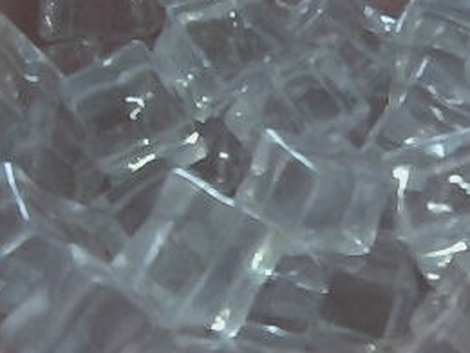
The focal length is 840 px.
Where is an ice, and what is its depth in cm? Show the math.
Pixel: (199, 254)
Edges: (143, 224), (253, 296)
Apparent size = √((253 - 143)² + (296 - 224)²) = 131 px
Actual size ≈ 2.5 cm
Depth = focal length × actual size / apparent size = 840 × 2.5 / 131 = 16.0 cm
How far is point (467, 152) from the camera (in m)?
0.178
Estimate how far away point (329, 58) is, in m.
0.203
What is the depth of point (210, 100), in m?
0.195
